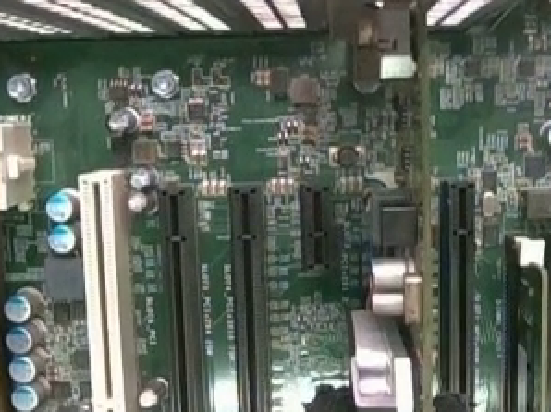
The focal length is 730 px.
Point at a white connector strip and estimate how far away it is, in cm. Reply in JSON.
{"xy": [100, 189], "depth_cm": 20.1}
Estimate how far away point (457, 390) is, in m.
0.22
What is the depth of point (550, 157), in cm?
21.5
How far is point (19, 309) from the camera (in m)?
0.21
